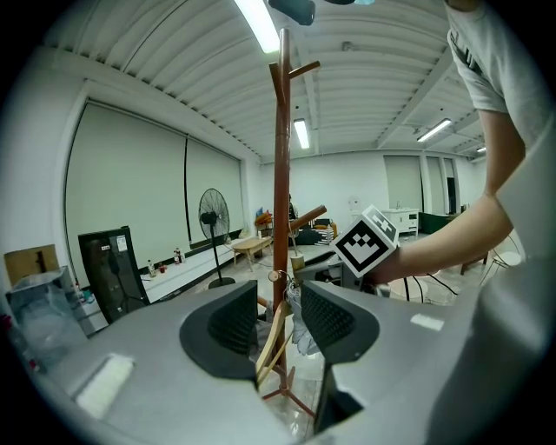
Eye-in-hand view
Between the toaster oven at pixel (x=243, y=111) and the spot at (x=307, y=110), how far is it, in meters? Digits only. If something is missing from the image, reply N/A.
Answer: N/A
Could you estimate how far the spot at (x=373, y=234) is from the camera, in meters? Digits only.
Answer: 0.15
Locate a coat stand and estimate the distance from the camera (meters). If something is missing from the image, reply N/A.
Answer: (x=281, y=173), 0.26 metres
